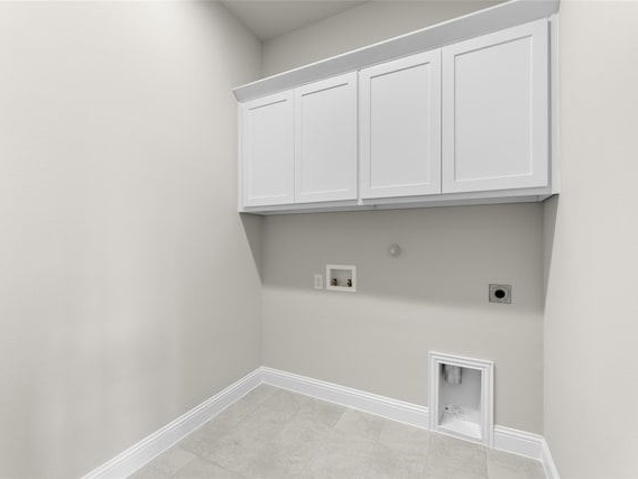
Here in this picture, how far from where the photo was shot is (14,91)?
1.08m

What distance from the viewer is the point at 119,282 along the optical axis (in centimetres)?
141

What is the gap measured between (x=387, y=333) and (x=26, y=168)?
203 centimetres

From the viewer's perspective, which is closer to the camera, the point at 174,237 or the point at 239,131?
the point at 174,237

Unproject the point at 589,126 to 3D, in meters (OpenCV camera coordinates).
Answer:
(0.93, -0.39, 0.98)

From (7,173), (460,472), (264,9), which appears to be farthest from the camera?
(264,9)

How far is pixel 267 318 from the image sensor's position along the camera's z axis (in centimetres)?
238

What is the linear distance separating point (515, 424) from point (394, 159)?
164 centimetres

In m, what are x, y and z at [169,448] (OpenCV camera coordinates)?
(-0.85, 1.20, 1.62)

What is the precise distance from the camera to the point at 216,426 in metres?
1.81

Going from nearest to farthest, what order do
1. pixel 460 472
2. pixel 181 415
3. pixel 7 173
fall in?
pixel 7 173 → pixel 460 472 → pixel 181 415

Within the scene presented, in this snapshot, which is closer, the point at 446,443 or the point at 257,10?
the point at 446,443

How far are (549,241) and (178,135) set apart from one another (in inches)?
83.5

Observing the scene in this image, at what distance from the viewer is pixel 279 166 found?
1.99 m

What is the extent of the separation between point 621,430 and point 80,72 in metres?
2.32

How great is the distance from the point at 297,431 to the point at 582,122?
2091 millimetres

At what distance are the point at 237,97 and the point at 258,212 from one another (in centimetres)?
87

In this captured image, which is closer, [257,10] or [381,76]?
[381,76]

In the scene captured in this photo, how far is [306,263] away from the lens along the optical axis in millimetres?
2226

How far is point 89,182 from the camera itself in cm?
130

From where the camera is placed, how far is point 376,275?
197 cm

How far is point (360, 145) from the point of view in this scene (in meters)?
1.70

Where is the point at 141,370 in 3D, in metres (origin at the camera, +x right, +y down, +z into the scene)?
(-0.95, 0.71, 1.52)
